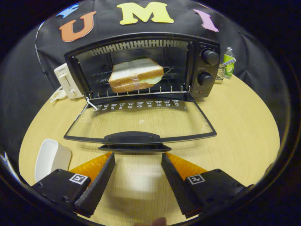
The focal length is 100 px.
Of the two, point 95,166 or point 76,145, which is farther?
point 76,145

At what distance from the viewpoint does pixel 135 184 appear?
0.114 m

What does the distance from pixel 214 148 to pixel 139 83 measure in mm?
200

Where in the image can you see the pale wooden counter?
[237,125]

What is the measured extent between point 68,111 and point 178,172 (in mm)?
362

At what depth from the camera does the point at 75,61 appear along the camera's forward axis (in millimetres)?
149

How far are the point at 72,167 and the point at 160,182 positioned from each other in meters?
0.160

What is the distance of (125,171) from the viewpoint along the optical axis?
0.133 meters

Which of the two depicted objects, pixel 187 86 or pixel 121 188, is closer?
pixel 121 188

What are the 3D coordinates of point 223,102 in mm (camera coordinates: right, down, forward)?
(253, -46, 285)

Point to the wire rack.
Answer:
(165, 89)

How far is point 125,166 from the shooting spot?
0.141 metres

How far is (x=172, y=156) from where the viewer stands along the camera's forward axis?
0.425ft

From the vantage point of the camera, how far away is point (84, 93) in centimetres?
21.3

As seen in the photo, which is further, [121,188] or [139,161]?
[139,161]

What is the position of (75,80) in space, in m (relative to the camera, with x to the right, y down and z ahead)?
(-0.173, -0.090, 0.183)

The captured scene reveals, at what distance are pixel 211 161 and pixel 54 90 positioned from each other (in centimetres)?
106.7

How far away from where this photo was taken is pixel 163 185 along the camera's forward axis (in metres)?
0.113

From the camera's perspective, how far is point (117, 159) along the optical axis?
0.150 m
